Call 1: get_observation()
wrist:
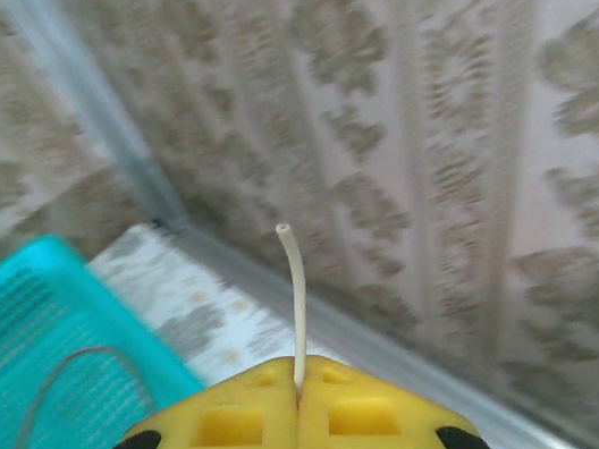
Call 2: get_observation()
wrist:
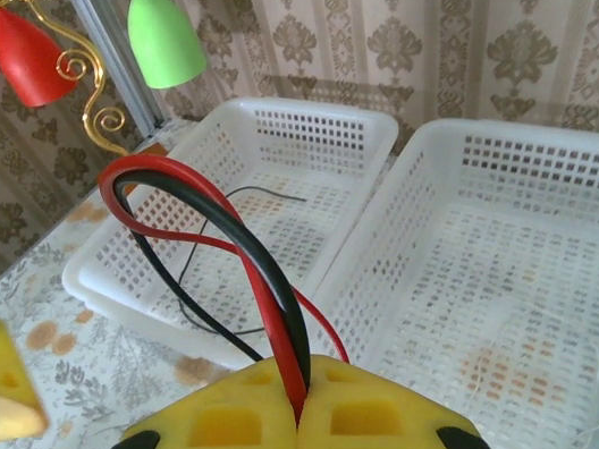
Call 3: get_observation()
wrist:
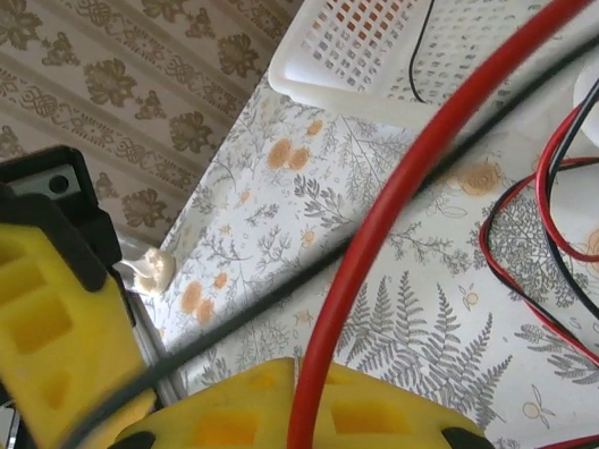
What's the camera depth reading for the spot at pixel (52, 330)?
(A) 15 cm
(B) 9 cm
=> B
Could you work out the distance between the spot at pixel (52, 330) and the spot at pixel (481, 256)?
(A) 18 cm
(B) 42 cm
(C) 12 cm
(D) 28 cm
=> D
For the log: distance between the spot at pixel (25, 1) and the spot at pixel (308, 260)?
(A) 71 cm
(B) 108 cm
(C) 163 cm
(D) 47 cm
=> D
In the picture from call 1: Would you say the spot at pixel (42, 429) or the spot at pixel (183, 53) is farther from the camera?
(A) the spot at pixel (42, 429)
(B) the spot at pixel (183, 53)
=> A
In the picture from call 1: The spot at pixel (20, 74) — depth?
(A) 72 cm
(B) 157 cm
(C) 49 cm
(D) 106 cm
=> C
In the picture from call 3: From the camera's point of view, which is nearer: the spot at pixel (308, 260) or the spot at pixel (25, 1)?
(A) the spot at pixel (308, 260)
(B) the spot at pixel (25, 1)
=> A
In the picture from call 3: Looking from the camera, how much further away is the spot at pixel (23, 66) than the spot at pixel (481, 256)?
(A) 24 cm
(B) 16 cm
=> A
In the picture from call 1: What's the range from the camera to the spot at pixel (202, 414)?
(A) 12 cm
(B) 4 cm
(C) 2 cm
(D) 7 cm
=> D
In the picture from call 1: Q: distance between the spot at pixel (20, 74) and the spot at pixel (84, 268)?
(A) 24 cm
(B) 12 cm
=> A
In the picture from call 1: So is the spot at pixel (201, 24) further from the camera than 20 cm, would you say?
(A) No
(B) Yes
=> B
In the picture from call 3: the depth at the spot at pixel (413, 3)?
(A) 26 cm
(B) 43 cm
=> B
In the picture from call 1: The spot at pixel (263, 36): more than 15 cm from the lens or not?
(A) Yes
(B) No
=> A
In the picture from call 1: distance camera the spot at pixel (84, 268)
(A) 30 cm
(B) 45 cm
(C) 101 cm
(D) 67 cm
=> B
